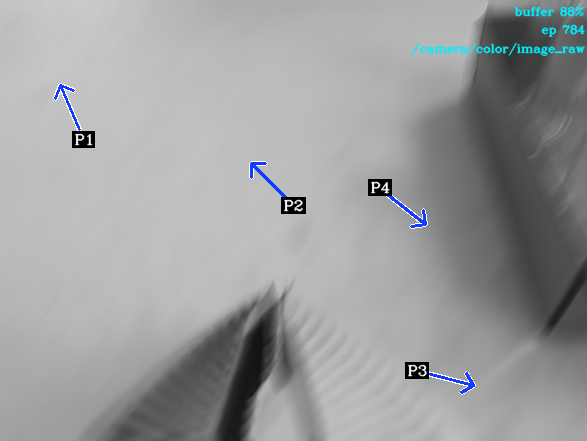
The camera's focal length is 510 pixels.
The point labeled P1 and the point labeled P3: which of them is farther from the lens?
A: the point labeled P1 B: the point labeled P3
A
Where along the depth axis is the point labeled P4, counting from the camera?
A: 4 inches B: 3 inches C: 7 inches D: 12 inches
D
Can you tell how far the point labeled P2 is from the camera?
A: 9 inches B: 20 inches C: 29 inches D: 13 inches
D
